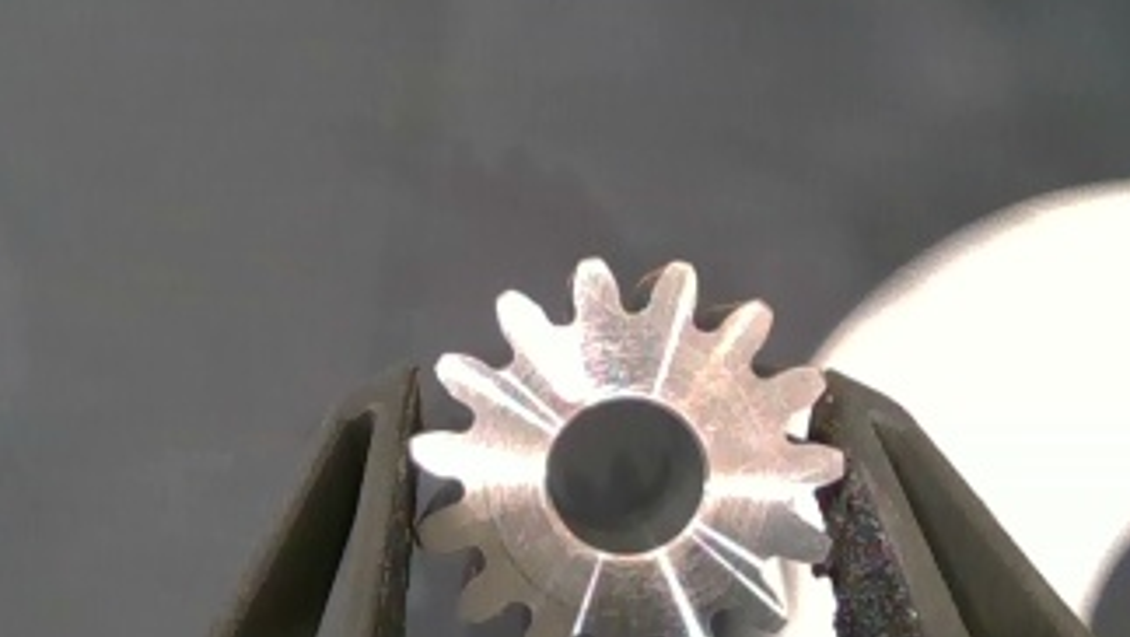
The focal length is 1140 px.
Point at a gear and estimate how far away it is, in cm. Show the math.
Pixel: (582, 519)
Endpoints: (491, 617), (768, 324)
Size in the image = √((768 − 491)² + (617 − 324)²) = 403 px
Physical size ≈ 3.9 cm
Distance = focal length × physical size ÷ size in the image = 1140 × 3.9 ÷ 403 = 11.0 cm
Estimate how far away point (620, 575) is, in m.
0.109
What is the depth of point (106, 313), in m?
0.171
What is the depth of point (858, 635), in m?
0.106
